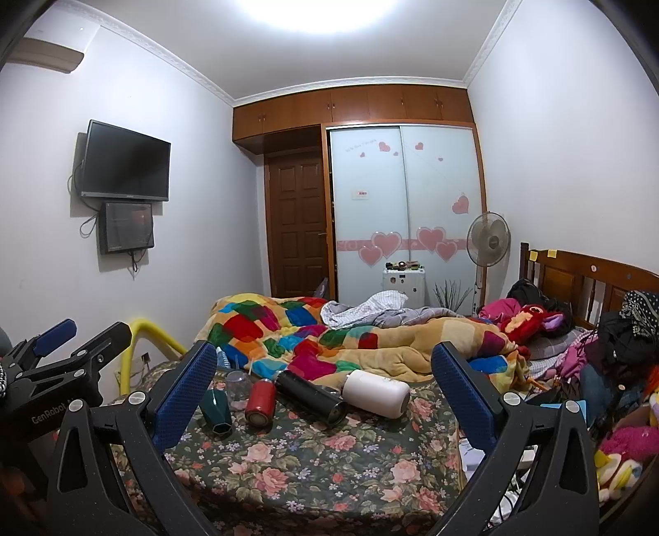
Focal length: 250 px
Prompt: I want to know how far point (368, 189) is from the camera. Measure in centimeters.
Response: 227.0

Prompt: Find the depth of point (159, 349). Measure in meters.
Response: 1.449

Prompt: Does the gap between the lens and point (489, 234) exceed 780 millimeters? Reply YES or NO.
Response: YES

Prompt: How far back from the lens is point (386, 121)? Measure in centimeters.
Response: 207.6

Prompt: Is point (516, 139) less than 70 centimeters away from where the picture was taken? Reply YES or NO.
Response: NO

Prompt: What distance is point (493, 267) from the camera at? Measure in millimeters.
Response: 1921

